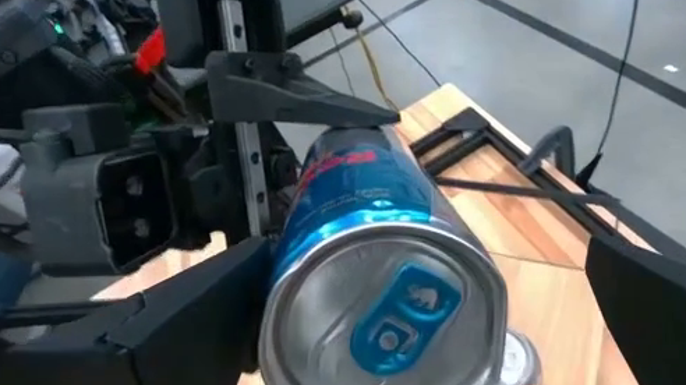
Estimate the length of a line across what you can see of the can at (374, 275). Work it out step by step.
Real size ≈ 4.3 cm
Edges: (273, 275), (499, 275)
Size in pixels = 499 - 273 = 226 px
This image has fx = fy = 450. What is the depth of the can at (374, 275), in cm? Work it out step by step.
Depth = focal length × real size / size in pixels = 450 × 4.3 / 226 = 8.6 cm
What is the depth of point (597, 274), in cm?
10.4
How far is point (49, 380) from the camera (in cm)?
4.6
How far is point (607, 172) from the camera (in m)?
1.619
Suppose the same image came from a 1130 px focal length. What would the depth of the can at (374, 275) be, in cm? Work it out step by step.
Depth = focal length × real size / size in pixels = 1130 × 4.3 / 226 = 21.5 cm
